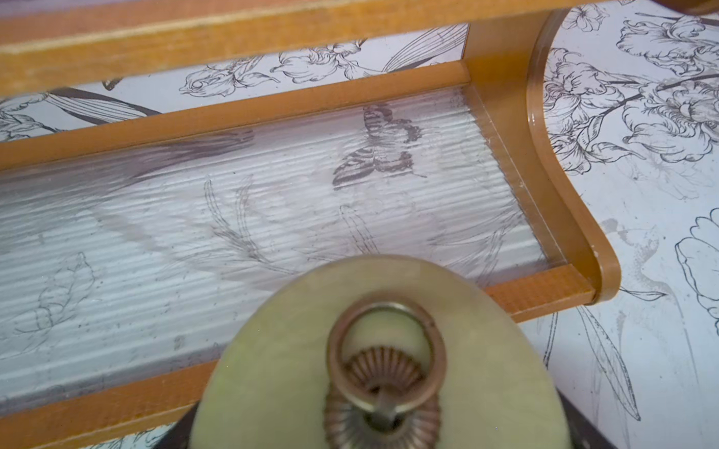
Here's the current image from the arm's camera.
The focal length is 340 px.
What's the distance from my viewpoint to pixel column 693, row 65?
1: 24.2 in
2: 11.2 in
2
Please tell me the depth of pixel column 584, row 140 as seen from the camera.
1: 5.6 in
2: 9.9 in
3: 17.5 in
2
How far does pixel column 597, row 33 lie from the point of view of this shot?
1: 21.7 in
2: 67.8 in
3: 12.3 in
4: 38.4 in
3
Along the viewing direction, how far away is pixel column 600, row 78?
1: 3.3 in
2: 6.1 in
3: 11.2 in
3
Quick one: how much further out is pixel column 676, row 134 than pixel column 524, row 121?
1: 0.6 in
2: 1.0 in
3: 2.7 in
4: 1.7 in
4
From where this photo was taken, how far away is pixel column 86, row 441?
1: 1.6 in
2: 3.3 in
3: 6.8 in
3
